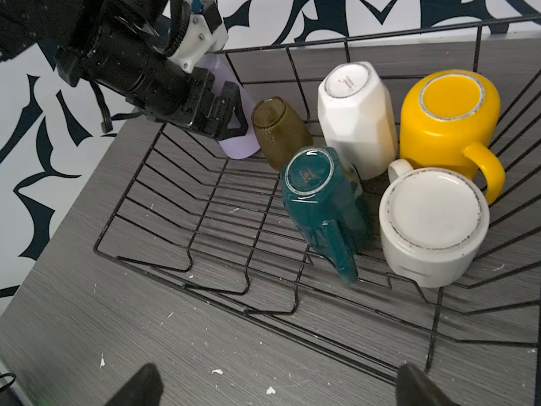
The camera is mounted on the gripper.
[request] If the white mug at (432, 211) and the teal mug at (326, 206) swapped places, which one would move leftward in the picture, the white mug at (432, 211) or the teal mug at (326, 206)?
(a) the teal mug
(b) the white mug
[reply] (b)
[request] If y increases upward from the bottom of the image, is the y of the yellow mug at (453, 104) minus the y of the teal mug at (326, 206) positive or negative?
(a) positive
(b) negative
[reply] (a)
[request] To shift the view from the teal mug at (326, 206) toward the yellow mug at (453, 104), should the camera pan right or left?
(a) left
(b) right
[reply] (b)
